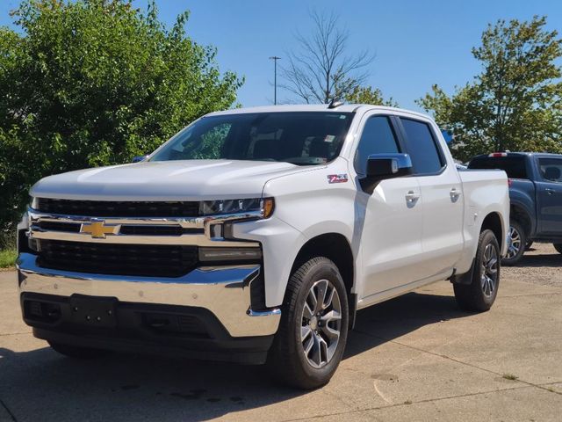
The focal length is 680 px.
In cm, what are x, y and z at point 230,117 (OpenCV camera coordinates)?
(-42, -78, 575)

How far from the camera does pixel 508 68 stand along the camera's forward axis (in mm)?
28688

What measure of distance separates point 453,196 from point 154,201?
10.9 ft

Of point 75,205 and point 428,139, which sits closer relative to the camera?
point 75,205

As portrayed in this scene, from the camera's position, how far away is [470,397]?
172 inches

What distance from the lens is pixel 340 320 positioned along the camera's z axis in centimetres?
461

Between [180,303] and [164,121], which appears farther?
[164,121]

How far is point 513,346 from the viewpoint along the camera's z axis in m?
5.69

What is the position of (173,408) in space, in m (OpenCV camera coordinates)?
(-0.64, 1.18, 4.09)

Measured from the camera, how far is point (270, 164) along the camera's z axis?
4586 mm

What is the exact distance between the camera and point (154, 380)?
4.66m

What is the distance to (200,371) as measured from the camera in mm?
4887

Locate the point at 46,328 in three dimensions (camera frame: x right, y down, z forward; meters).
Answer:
(-1.46, 0.73, 4.27)

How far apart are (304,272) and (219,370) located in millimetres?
1202

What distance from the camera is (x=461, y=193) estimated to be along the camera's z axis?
6453 mm

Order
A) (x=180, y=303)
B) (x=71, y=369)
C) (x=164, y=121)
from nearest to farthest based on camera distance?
(x=180, y=303) < (x=71, y=369) < (x=164, y=121)

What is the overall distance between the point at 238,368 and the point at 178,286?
141cm

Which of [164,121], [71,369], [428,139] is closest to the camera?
[71,369]

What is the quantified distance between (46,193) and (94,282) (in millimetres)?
725

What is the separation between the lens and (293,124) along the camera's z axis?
5289 mm

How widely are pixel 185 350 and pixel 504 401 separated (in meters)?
2.03

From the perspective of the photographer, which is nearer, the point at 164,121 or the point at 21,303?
the point at 21,303

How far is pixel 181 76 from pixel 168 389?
30.5ft
